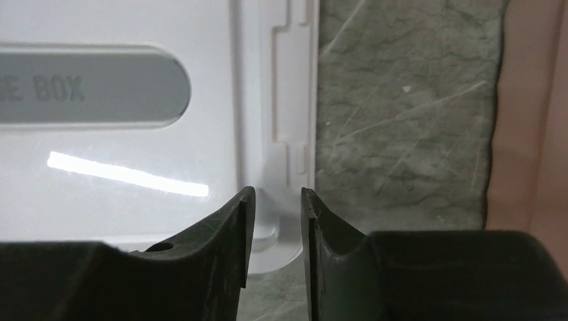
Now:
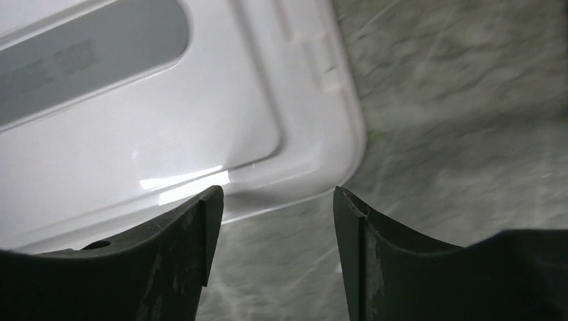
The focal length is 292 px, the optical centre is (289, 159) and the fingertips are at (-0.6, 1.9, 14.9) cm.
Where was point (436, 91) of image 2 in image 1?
[386, 202]
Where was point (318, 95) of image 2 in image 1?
[286, 191]
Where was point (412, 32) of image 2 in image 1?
[380, 152]
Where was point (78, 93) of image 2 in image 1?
[46, 120]
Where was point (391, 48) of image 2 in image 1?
[362, 159]
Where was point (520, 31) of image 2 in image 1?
[455, 174]
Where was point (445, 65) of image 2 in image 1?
[398, 184]
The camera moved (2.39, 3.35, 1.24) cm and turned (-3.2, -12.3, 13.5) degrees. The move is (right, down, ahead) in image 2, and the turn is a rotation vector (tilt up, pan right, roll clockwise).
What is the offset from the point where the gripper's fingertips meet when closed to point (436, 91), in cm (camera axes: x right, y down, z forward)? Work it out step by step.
Match in image 1: (386, 202)
Lens distortion: small
Corrected for the turn = (386, 202) rotated by (3.2, 12.3, -13.5) degrees = (467, 155)
Disparity in y = 155 - 91 = 64 px
Pixels from centre = 155 - 159 = -4 px
Depth = (focal length * move down - pixels from centre * move ahead) / disparity = (292 * 3.35 - (-4) * 1.24) / 64 = (978.2 - (-4.96)) / 64 = 983.16 / 64 = 15.4 cm
Right of the camera = (x - centre x) * depth / focal length = (436 - 289) * 15.4 / 292 = 7.8 cm
Down from the camera = (y - centre y) * depth / focal length = (91 - 159) * 15.4 / 292 = -3.6 cm
From the fingertips = (right, down, depth) - fingertips = (7.8, -3.6, 15.4) - (-0.6, 1.9, 14.9) = (8.4, -5.5, 0.5) cm
Between the fingers? no
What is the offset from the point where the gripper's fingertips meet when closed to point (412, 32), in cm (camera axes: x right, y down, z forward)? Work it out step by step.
Match in image 1: (380, 152)
Lens distortion: small
Corrected for the turn = (380, 152) rotated by (3.2, 12.3, -13.5) degrees = (448, 103)
Disparity in y = 103 - 32 = 71 px
Pixels from centre = 103 - 159 = -56 px
Depth = (focal length * move down - pixels from centre * move ahead) / disparity = (292 * 3.35 - (-56) * 1.24) / 71 = (978.2 - (-69.44)) / 71 = 1047.64 / 71 = 14.8 cm
Right of the camera = (x - centre x) * depth / focal length = (412 - 289) * 14.8 / 292 = 6.2 cm
Down from the camera = (y - centre y) * depth / focal length = (32 - 159) * 14.8 / 292 = -6.4 cm
From the fingertips = (right, down, depth) - fingertips = (6.2, -6.4, 14.8) - (-0.6, 1.9, 14.9) = (6.8, -8.3, -0.1) cm
Between the fingers? no
